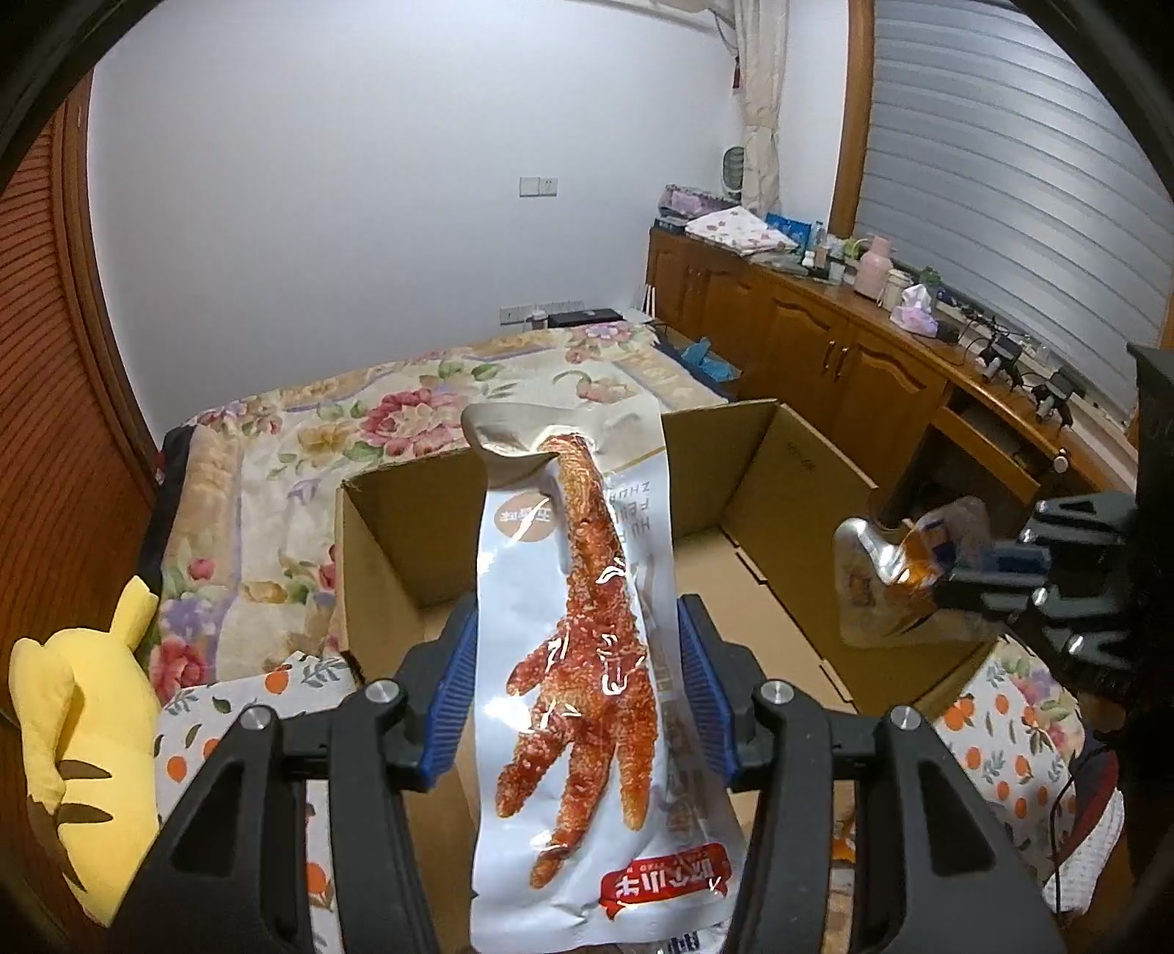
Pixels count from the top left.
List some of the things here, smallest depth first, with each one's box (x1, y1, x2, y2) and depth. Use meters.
1. open cardboard box: [336, 401, 990, 950], 0.338 m
2. floral bed: [140, 322, 722, 703], 0.584 m
3. white plastic bag: [890, 285, 938, 338], 1.048 m
4. wooden cabinet: [817, 330, 946, 498], 1.139 m
5. pink thermos: [853, 236, 893, 300], 1.211 m
6. wooden cabinet: [740, 283, 852, 433], 1.390 m
7. wooden cabinet: [646, 230, 695, 335], 1.928 m

